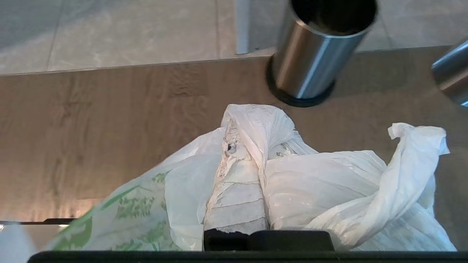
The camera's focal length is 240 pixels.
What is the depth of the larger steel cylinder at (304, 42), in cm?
56.9
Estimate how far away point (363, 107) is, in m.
0.747
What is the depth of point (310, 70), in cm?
58.8
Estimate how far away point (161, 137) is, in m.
0.726
